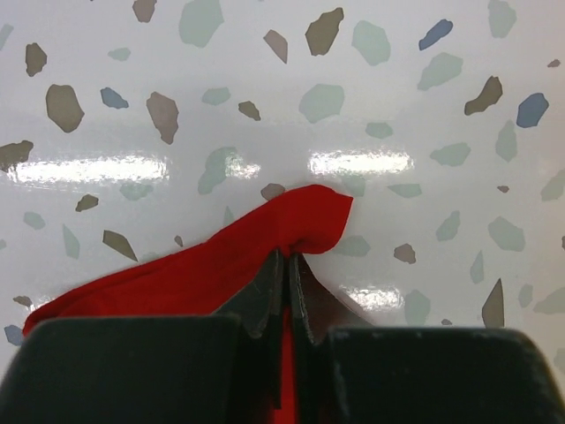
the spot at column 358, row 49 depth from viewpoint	6 inches
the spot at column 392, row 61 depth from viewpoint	6 inches
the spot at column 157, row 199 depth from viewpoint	6 inches
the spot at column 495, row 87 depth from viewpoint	6 inches
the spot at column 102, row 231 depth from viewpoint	6 inches
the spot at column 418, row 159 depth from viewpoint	6 inches
